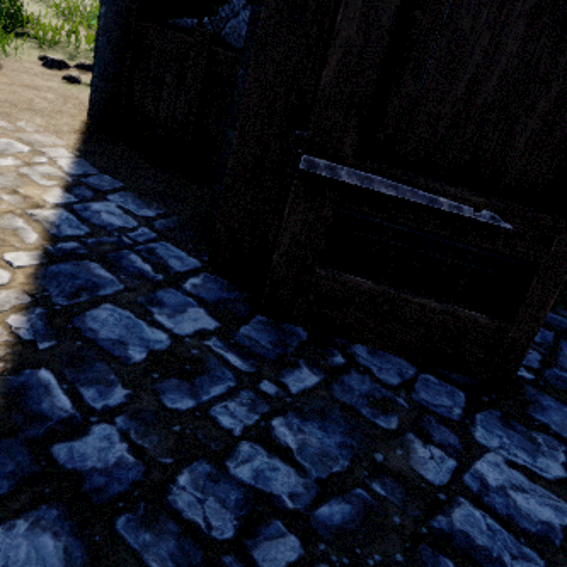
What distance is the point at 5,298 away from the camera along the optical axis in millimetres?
2530

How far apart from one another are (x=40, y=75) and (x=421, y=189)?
5.61 metres

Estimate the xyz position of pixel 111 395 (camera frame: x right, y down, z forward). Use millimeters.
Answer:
(-667, 427, 2176)

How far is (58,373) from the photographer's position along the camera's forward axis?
2.21m

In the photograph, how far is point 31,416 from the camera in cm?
200

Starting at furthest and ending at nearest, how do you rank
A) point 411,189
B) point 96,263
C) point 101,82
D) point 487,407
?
point 101,82 → point 96,263 → point 487,407 → point 411,189

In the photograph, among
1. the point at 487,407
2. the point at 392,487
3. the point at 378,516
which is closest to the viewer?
the point at 378,516

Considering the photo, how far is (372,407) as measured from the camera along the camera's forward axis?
251 centimetres

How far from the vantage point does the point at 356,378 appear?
2.67m

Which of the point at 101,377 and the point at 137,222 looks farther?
the point at 137,222

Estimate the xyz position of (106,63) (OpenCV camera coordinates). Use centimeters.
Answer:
(-163, -203, 488)

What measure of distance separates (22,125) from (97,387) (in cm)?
339

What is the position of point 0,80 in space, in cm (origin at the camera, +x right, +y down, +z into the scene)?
(-302, -218, 569)

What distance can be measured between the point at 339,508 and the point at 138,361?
102cm

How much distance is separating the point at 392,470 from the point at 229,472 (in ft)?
2.15

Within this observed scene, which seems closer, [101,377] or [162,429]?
[162,429]

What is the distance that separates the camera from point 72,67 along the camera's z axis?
7.15 metres

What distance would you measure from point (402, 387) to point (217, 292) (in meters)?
1.11

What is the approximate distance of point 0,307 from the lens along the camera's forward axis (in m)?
2.47

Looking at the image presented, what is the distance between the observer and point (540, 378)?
2.97 metres

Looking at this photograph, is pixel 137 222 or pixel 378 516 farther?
pixel 137 222

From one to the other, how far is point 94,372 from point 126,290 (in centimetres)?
66

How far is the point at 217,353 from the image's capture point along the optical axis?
2.57m
